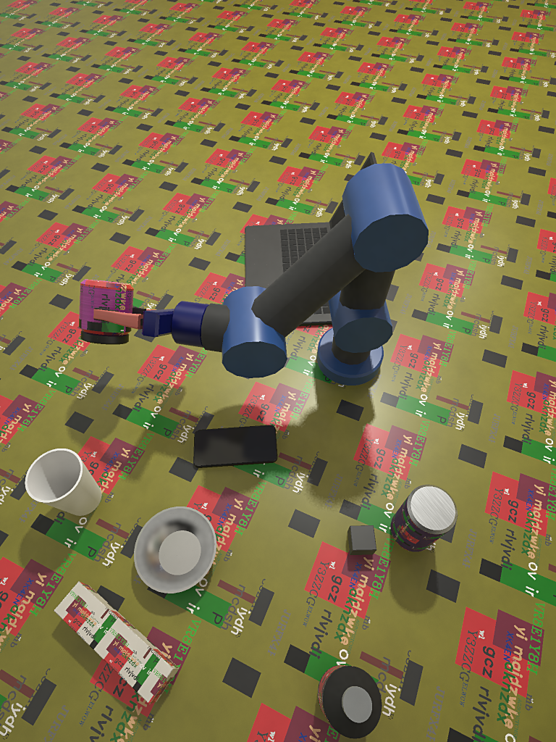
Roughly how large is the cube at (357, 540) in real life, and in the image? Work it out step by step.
True size ≈ 3.9 cm
Opposite edges: (348, 540), (375, 540)
Size in the image = 375 − 348 = 27 px
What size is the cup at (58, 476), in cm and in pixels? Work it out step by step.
True size ≈ 11.4 cm
Opposite edges: (30, 466), (100, 492)
Size in the image = √((100 − 30)² + (492 − 466)²) = 75 px
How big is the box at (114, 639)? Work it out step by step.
True size ≈ 18.3 cm
Opposite edges: (66, 596), (166, 687)
Size in the image = √((166 − 66)² + (687 − 596)²) = 135 px
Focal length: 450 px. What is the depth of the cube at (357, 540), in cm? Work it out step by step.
Depth = focal length × true size / size in the image = 450 × 3.9 / 27 = 65.0 cm
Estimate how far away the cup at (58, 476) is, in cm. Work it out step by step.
Depth = focal length × true size / size in the image = 450 × 11.4 / 75 = 68.4 cm
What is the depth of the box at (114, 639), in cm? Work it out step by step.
Depth = focal length × true size / size in the image = 450 × 18.3 / 135 = 61.0 cm
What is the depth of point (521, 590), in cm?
64.8
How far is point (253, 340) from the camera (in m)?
0.611
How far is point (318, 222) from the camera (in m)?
1.074
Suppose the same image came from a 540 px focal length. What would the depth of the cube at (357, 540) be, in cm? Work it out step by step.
Depth = focal length × true size / size in the image = 540 × 3.9 / 27 = 78.0 cm
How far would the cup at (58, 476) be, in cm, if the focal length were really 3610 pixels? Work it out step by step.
Depth = focal length × true size / size in the image = 3610 × 11.4 / 75 = 548.7 cm
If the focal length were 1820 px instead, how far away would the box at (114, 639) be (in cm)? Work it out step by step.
Depth = focal length × true size / size in the image = 1820 × 18.3 / 135 = 246.7 cm
